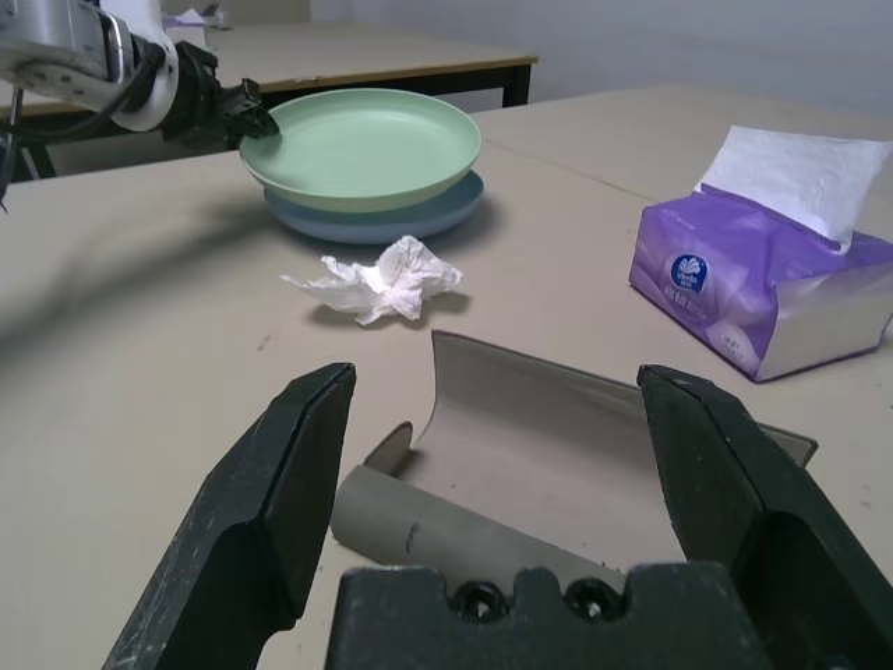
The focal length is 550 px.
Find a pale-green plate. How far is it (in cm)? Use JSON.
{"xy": [360, 150], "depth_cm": 48.5}
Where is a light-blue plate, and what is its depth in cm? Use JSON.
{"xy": [433, 217], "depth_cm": 41.0}
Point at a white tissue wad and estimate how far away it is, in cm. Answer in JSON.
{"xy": [408, 275], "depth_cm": 33.6}
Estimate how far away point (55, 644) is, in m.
0.17
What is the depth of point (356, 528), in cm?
19.7
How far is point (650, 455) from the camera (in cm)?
22.5
